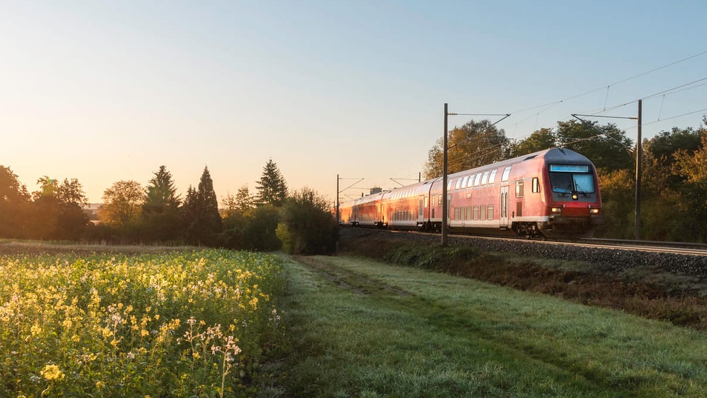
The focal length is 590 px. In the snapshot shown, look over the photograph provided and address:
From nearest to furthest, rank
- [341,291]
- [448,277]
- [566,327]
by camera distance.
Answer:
[566,327] < [341,291] < [448,277]

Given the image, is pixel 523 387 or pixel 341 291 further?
pixel 341 291

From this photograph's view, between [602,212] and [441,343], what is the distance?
58.6 feet

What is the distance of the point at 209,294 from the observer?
8456 millimetres

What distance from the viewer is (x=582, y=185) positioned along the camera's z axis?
2456 cm

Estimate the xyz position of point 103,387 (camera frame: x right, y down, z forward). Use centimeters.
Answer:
(-189, 142, 435)

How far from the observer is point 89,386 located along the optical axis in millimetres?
4483

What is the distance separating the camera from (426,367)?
310 inches

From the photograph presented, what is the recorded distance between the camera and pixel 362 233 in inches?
1847

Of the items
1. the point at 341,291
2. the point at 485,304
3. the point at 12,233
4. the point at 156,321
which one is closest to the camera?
the point at 156,321

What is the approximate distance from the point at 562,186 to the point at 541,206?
1.14 meters

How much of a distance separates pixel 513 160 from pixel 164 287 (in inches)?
856

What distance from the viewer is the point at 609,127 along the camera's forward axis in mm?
70729

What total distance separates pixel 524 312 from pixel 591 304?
2.79 m

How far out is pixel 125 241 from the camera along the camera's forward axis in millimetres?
70548

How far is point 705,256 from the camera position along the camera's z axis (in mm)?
15085

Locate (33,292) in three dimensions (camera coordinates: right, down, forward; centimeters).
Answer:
(-467, 136, 839)

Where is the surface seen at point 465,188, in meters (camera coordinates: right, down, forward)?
(6.32, -0.56, 33.78)

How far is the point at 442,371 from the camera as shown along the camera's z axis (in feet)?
25.1

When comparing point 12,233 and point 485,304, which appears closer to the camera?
point 485,304

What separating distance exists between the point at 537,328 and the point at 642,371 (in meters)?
3.36

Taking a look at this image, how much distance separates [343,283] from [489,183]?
1242 centimetres

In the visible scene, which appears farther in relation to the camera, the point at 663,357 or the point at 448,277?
the point at 448,277
